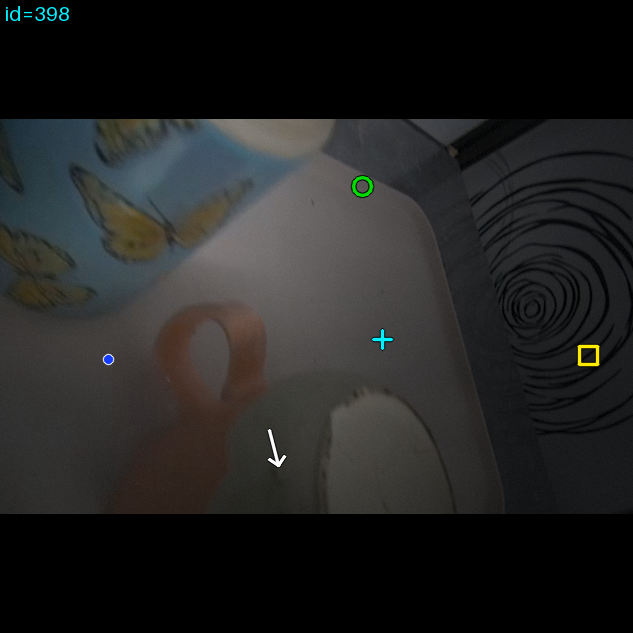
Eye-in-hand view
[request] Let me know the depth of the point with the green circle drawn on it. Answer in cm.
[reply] About 37.7 centimeters.
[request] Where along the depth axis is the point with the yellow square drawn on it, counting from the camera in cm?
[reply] I'd say 56.0 centimeters.
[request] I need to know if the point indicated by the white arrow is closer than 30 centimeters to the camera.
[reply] Yes.
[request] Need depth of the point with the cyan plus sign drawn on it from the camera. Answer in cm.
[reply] That's 33.9 centimeters.
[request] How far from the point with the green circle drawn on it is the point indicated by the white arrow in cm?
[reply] Looks like 29.5 centimeters.
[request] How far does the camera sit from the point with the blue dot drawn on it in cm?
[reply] Roughly 17.8 centimeters.
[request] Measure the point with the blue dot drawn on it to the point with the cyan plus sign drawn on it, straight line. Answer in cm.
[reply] 20.6 centimeters or so.
